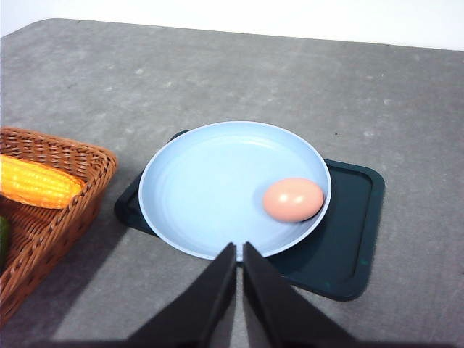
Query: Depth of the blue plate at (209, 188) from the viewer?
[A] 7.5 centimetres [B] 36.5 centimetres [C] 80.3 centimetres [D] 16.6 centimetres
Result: [B] 36.5 centimetres
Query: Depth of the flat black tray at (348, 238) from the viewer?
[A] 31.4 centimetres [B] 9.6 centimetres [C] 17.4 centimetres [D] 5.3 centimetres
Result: [A] 31.4 centimetres
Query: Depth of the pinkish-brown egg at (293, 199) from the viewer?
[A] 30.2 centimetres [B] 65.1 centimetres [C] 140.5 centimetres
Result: [A] 30.2 centimetres
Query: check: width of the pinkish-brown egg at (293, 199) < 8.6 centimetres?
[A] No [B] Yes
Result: [B] Yes
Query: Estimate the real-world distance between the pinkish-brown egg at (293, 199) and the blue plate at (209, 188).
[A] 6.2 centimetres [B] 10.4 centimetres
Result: [B] 10.4 centimetres
